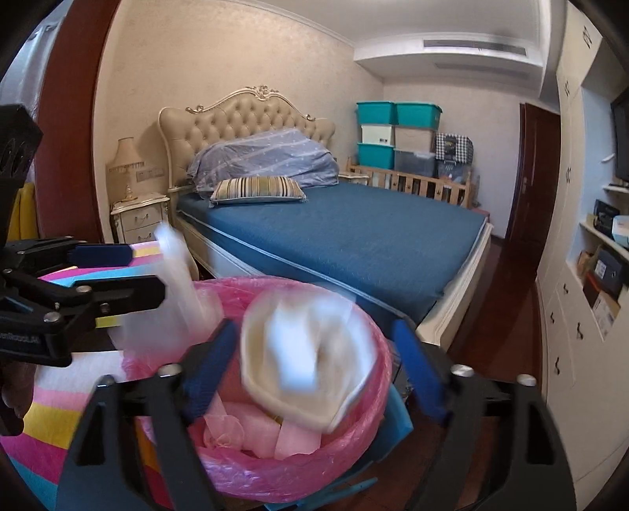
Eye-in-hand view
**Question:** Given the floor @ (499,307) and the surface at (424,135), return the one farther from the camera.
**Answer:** surface at (424,135)

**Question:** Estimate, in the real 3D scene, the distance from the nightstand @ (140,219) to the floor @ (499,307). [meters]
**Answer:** 2.79

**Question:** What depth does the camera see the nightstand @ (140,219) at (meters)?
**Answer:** 1.37

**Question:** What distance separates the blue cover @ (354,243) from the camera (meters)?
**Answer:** 0.82

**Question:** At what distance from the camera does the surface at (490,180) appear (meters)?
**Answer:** 2.72

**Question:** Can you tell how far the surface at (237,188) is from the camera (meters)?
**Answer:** 1.29

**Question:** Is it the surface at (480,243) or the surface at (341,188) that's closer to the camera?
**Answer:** surface at (480,243)

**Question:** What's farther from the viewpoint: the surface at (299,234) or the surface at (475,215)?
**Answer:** surface at (475,215)

